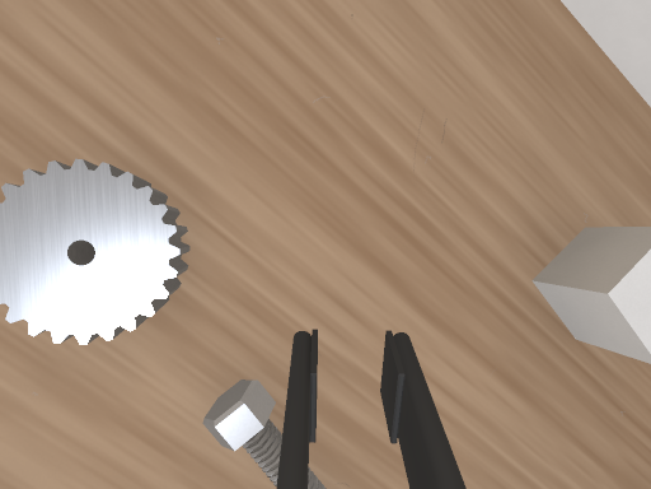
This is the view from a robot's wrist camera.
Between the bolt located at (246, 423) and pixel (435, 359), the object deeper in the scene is pixel (435, 359).
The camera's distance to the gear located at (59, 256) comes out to 10 cm.
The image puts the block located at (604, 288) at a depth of 13 cm.
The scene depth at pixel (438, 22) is 14 cm.
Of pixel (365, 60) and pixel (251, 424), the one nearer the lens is pixel (251, 424).
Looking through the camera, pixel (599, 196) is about 16 cm away.
